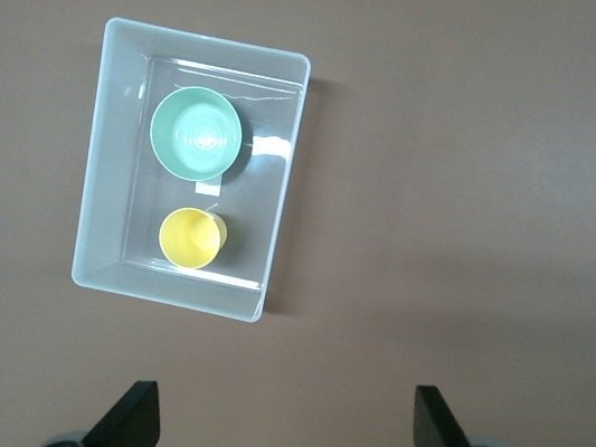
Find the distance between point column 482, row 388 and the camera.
Roughly 60.5 centimeters.
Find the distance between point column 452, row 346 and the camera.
Roughly 60.5 centimeters.
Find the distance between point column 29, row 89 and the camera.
Roughly 62.6 centimeters.
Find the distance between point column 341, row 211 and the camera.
Roughly 60.6 centimeters.
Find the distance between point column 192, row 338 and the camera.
Roughly 63.2 centimeters.
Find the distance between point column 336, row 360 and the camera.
Roughly 61.9 centimeters.
